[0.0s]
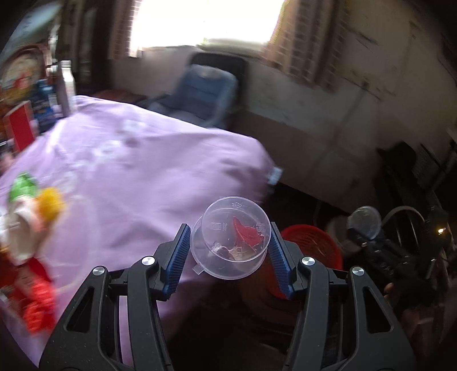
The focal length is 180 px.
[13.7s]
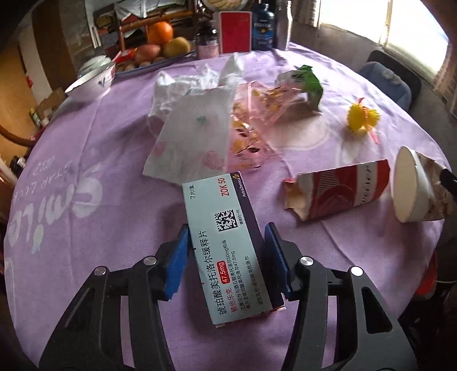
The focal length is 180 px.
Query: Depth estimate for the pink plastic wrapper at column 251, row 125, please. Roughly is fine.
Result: 0.14 m.
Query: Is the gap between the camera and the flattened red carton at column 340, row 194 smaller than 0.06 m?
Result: Nope.
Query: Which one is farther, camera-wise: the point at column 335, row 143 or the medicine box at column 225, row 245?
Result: The point at column 335, row 143.
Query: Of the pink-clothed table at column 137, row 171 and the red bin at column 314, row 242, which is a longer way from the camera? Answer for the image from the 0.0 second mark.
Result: The red bin.
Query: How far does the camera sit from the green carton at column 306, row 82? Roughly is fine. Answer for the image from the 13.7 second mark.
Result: 0.18 m.
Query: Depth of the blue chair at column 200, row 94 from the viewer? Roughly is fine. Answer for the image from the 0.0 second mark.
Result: 0.94 m.
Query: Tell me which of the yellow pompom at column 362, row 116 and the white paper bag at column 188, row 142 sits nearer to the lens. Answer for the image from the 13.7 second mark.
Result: The white paper bag.
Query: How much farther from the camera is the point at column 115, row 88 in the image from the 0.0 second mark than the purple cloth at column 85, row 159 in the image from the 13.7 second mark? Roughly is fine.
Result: 1.15 m.
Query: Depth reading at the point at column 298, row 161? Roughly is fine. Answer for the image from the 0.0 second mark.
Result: 1.09 m.
